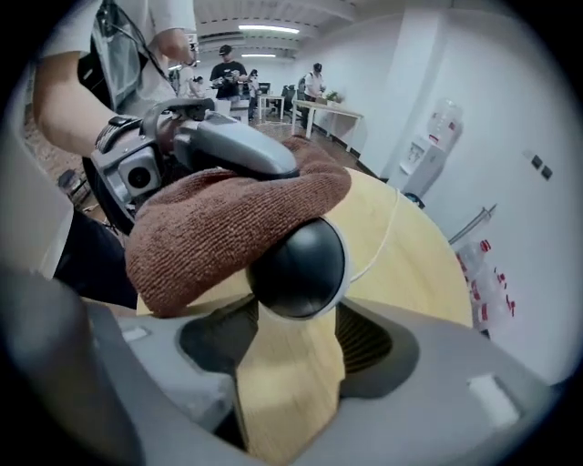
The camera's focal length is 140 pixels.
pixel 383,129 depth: 51.8in
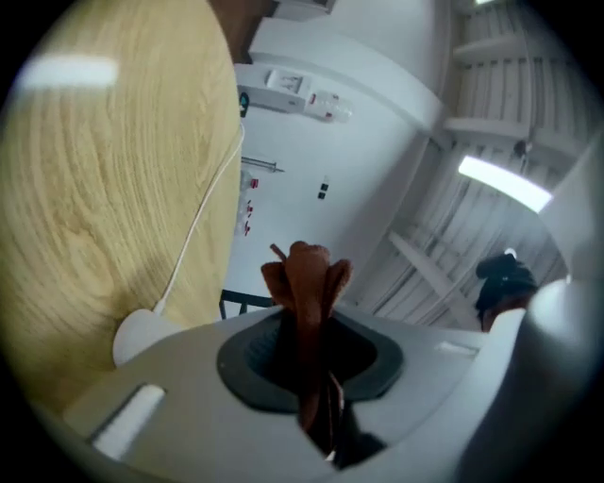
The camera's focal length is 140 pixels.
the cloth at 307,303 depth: 3.5in
